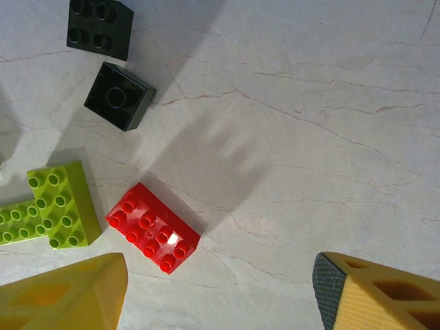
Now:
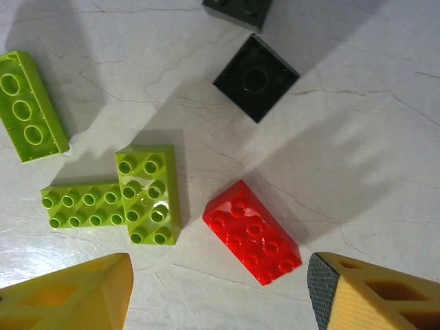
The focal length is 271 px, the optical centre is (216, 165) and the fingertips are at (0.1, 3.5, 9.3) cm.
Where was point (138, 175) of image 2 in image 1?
[47, 187]
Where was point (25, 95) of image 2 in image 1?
out of view
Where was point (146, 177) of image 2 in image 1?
[52, 189]
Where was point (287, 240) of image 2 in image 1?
[184, 231]
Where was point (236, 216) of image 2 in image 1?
[128, 213]
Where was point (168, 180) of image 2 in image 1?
[73, 189]
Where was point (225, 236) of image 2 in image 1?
[124, 232]
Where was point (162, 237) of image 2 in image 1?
[75, 239]
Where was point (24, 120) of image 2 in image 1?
out of view
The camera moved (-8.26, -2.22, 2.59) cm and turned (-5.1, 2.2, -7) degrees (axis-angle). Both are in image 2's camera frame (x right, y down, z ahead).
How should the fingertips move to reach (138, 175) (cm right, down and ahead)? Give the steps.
Same point in image 1: (47, 187)
Lens distortion: small
Without the rotation = (47, 187) rotated by (5.1, -2.2, 7) degrees = (32, 141)
Parallax in x = 32 - 138 = -106 px
Pixels from centre = 32 - 216 = -184 px
Depth = (focal length * move right - pixels from centre * move ahead) / parallax = (271 * (-8.26) - (-184) * 2.59) / (-106) = (-2238.46 - (-476.56)) / (-106) = -1761.9 / (-106) = 16.6 cm
Right of the camera = (x - centre x) * depth / focal length = (138 - 216) * 16.6 / 271 = -4.8 cm
Down from the camera = (y - centre y) * depth / focal length = (175 - 165) * 16.6 / 271 = 0.6 cm
Offset = (right, down, depth) - fingertips = (-4.8, 0.6, 16.6) - (0.1, 3.5, 9.3) = (-4.9, -2.9, 7.3) cm
Would the fingertips close on that exact spot? no
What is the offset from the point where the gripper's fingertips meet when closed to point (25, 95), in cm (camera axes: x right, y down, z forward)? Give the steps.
Same point in image 1: out of view, so can't triangulate
Depth by eye: about 16.7 cm
Right of the camera: about -12.0 cm
Down from the camera: about -4.4 cm
Offset = (right, down, depth) - fingertips = (-12.0, -4.4, 16.7) - (0.1, 3.5, 9.3) = (-12.1, -7.9, 7.4) cm
Would the fingertips close on that exact spot? no
